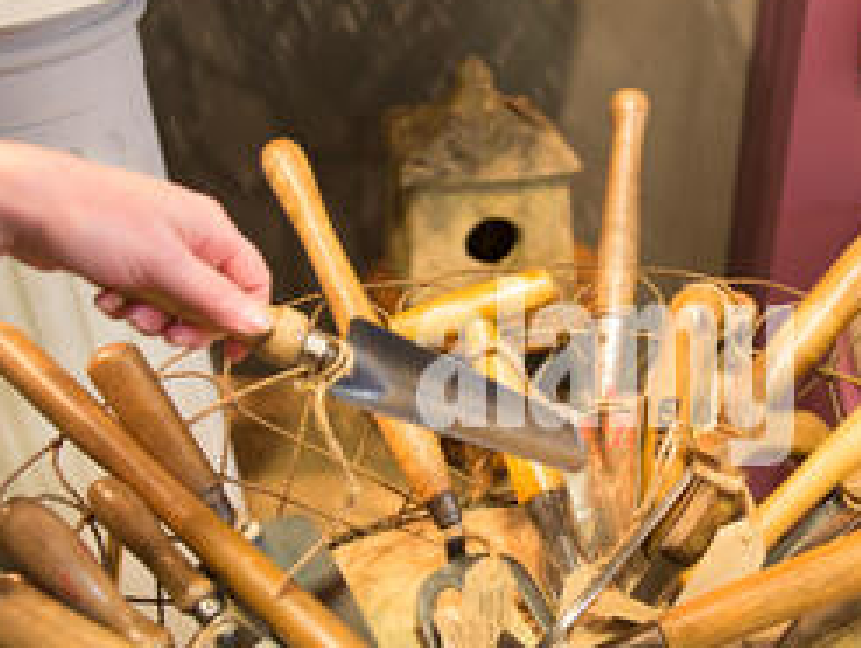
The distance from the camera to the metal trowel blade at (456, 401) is 2 feet.
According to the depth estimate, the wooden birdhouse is 4 feet from the camera.
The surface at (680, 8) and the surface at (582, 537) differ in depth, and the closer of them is the surface at (582, 537).
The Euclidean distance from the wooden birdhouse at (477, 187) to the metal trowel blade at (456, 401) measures 2 feet.
